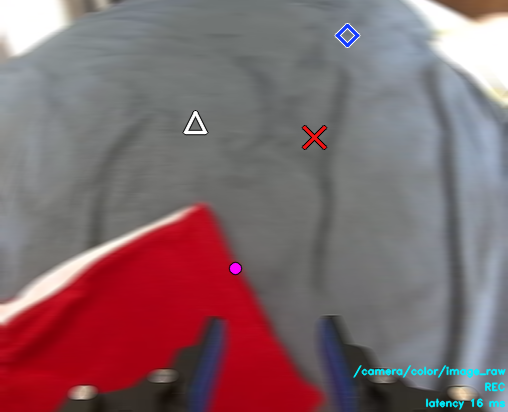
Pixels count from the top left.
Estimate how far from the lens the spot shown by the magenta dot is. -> ~20.4 cm
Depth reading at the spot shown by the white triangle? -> ~31.6 cm
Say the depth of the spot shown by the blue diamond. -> ~40.7 cm
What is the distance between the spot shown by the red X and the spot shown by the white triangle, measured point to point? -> ~13.7 cm
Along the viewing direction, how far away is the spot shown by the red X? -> ~28.1 cm
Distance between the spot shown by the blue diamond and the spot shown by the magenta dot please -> ~43.8 cm
